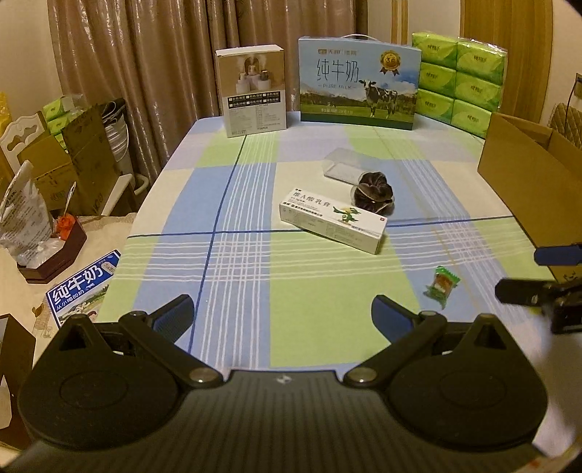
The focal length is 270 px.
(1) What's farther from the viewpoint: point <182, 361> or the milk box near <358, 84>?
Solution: the milk box near <358, 84>
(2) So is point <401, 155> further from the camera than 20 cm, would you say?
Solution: yes
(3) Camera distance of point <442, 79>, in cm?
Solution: approximately 53.9 cm
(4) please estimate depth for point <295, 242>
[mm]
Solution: approximately 315 mm
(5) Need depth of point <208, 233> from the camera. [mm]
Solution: approximately 332 mm
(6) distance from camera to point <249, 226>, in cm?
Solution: approximately 33.9 cm
